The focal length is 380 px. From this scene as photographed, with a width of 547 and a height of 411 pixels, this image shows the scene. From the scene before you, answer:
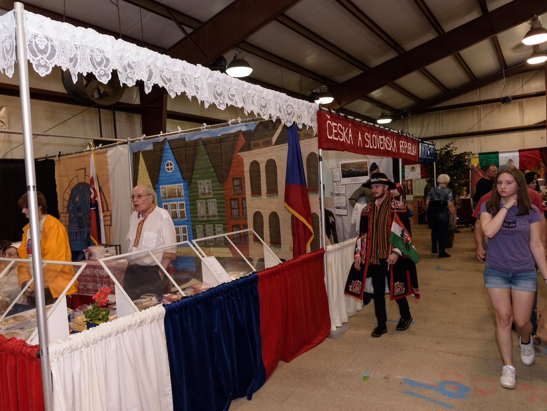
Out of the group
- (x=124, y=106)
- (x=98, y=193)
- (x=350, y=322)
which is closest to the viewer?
(x=350, y=322)

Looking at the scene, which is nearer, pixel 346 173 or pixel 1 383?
pixel 1 383

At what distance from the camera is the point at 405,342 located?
11.4ft

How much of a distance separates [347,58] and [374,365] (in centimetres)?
788

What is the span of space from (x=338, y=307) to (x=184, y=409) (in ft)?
6.86

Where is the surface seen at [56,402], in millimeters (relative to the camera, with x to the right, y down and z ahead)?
(-977, 889, 1720)

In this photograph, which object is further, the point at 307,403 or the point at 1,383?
the point at 307,403

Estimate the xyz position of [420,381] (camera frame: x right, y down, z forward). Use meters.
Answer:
(1.08, 1.29, 2.77)

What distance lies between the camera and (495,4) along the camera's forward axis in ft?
26.9

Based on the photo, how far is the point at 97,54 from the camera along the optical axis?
1845 millimetres

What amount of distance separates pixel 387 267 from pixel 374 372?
3.12 feet

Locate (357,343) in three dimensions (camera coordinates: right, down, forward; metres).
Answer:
(0.77, 1.27, 3.49)

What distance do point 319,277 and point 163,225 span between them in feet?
5.02

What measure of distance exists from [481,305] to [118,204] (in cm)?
531

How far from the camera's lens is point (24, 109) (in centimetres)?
158

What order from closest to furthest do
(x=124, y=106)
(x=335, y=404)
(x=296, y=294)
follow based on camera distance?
1. (x=335, y=404)
2. (x=296, y=294)
3. (x=124, y=106)

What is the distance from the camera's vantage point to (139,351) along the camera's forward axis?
6.87 ft

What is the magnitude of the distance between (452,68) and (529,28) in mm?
2363

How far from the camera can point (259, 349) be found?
2.85 metres

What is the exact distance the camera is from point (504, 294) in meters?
2.48

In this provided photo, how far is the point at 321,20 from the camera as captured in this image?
717cm

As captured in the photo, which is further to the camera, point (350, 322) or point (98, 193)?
point (98, 193)

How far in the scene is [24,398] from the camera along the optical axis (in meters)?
1.78
